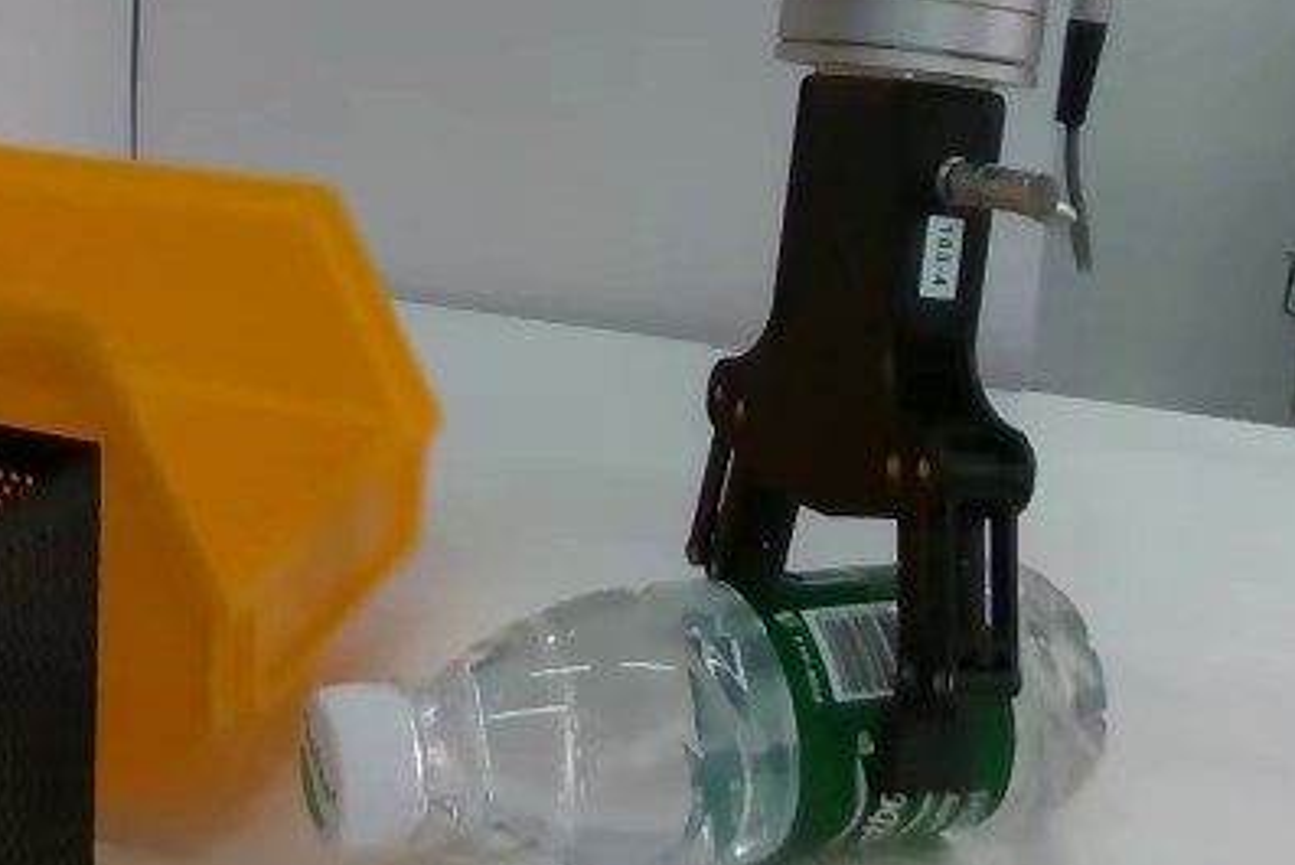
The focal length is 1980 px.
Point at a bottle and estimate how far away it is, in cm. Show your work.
Pixel: (673, 729)
Edge pixels: (300, 761), (1102, 688)
Apparent size = sqrt((1102 - 300)^2 + (761 - 688)^2) = 805 px
True size: about 18.5 cm
Depth = focal length * true size / apparent size = 1980 * 18.5 / 805 = 45.5 cm
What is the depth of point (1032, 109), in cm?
80.6
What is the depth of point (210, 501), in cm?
55.1
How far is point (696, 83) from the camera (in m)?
0.838
